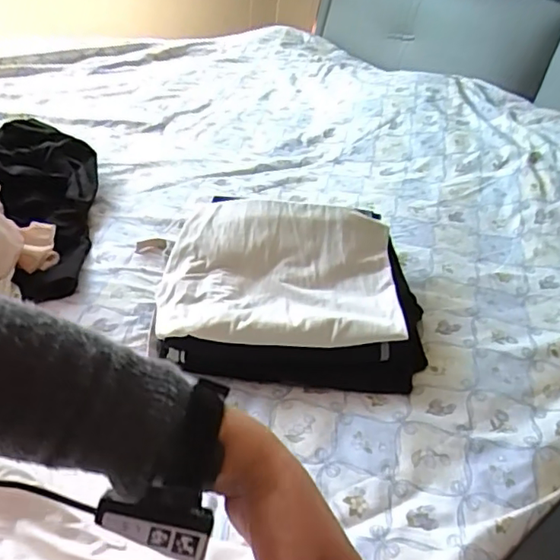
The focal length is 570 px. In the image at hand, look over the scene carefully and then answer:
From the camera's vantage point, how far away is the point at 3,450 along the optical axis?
30.2 centimetres

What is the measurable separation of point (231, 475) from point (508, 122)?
1.093 metres

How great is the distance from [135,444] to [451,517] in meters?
0.387

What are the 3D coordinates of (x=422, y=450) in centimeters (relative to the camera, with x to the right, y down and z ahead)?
(15.6, 18.7, 62.3)

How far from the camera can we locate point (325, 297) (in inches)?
28.42

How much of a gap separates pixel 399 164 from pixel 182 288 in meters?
0.625

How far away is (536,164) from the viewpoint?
3.487 ft

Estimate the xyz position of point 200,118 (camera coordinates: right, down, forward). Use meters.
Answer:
(-0.189, -0.384, 1.349)

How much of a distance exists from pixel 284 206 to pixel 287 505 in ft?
1.698

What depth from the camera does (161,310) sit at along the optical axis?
2.296 feet

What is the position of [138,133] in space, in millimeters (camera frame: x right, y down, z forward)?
(-312, -323, 1255)

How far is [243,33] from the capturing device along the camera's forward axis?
1752 mm

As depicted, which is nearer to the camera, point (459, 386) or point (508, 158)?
point (459, 386)

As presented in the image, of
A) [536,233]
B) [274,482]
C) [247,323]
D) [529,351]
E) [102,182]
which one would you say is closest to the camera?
[274,482]

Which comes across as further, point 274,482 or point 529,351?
point 529,351

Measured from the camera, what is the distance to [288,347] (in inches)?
26.57

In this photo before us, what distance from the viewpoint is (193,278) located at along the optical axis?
2.395 feet

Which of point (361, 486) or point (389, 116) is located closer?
point (361, 486)

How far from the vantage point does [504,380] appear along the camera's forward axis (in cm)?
71.1

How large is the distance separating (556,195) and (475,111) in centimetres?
36.1

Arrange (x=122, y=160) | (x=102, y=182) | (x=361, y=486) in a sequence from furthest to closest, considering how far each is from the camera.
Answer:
(x=122, y=160) → (x=102, y=182) → (x=361, y=486)

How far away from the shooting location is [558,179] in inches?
40.82

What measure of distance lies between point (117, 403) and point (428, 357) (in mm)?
528
